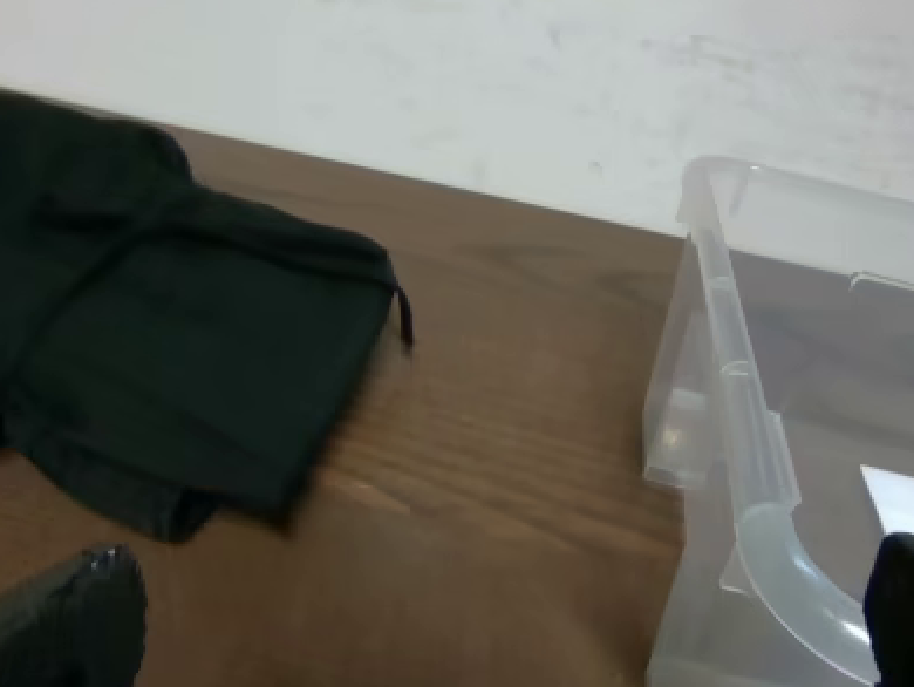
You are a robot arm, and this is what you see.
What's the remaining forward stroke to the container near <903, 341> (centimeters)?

27.6 cm

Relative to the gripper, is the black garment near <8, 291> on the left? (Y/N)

Y

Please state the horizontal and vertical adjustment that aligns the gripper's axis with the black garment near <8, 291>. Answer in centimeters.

18.6 cm to the left, 5.1 cm down

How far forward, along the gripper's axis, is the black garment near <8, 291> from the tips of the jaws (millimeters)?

194 mm

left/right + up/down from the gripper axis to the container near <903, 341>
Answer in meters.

0.215 m to the right, 0.116 m down

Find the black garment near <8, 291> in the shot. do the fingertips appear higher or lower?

lower

